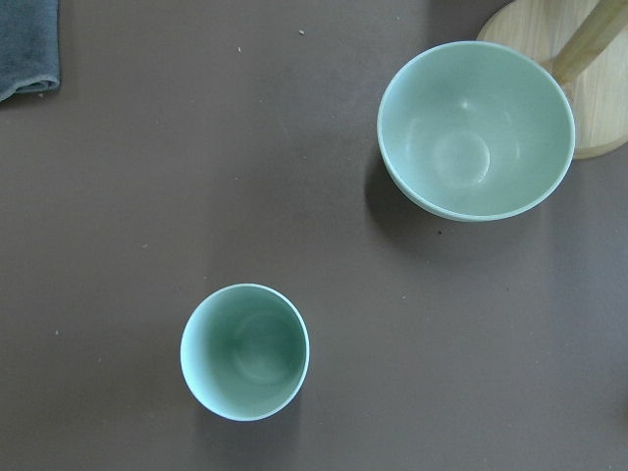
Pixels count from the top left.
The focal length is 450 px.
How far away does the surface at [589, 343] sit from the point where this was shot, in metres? 0.334 m
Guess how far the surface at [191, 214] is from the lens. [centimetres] 37.1 cm
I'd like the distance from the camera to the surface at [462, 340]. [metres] 0.339 m
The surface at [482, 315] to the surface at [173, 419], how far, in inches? 9.6 in
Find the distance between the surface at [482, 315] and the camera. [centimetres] 34.3 cm
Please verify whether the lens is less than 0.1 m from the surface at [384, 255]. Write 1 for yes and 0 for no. 0
